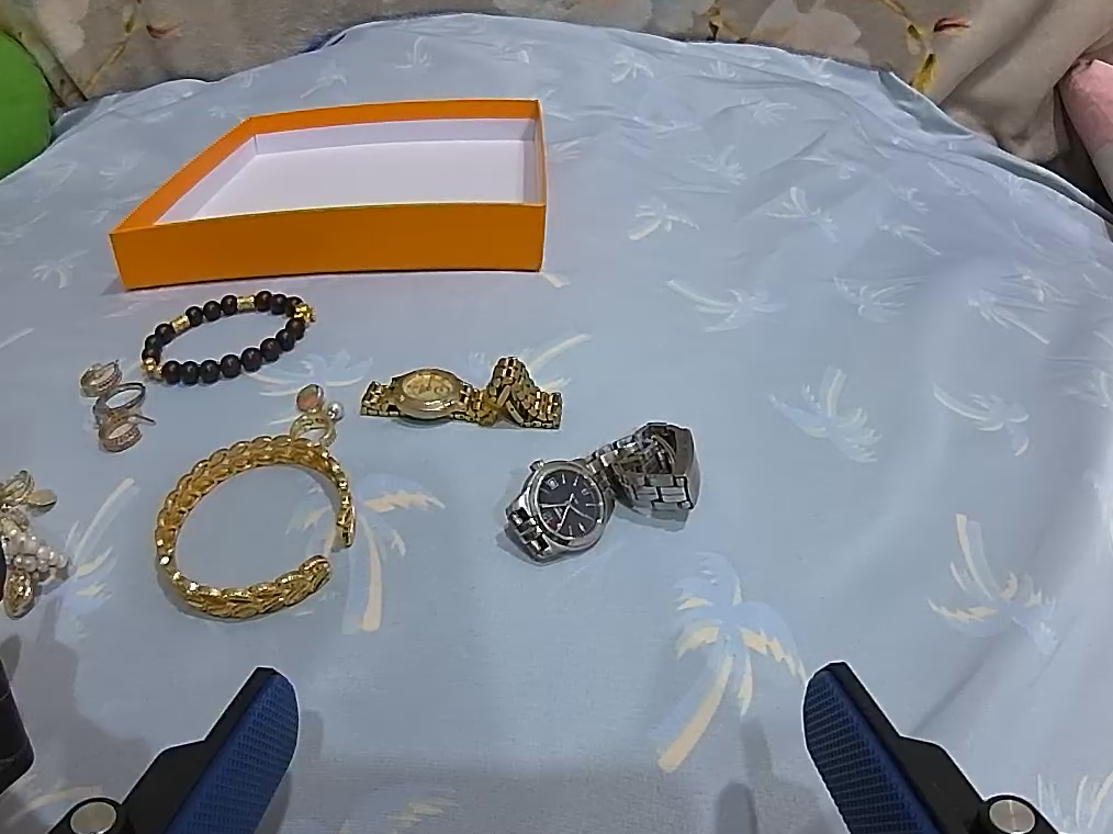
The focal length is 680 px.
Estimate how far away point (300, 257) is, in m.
0.275
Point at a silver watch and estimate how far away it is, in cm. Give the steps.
Position in the image: (559, 511)
Opposite edges: (522, 489), (602, 532)
Size in pixels = √((602 − 522)² + (532 − 489)²) = 91 px
True size ≈ 2.4 cm
Distance = focal length × true size ÷ size in pixels = 680 × 2.4 ÷ 91 = 17.9 cm
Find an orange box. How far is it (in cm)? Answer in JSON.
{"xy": [437, 184], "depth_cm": 36.3}
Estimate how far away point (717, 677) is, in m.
0.152
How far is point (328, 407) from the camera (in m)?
0.212
